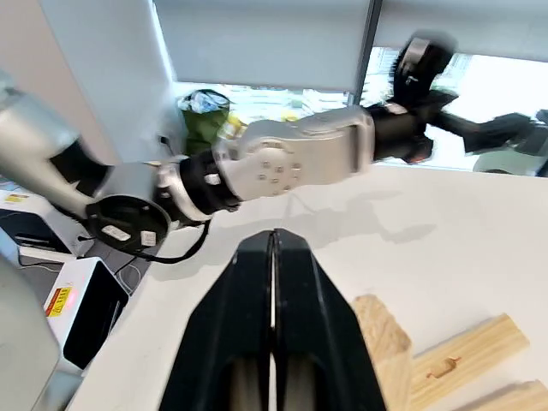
Input: Give the depth of point [443, 67] relative to the camera.
[A] 5.9 in
[B] 3.9 in
[C] 8.7 in
Output: [C]
Input: If you measured straight from point [5, 296] to point [149, 193] with a ruler, what would you get?
[A] 12.8 in
[B] 18.7 in
[C] 6.1 in
[D] 8.8 in
Output: [C]
Input: What is the direct line distance between point [140, 363] and point [443, 67]?
[A] 32.7 in
[B] 22.7 in
[C] 15.8 in
Output: [C]
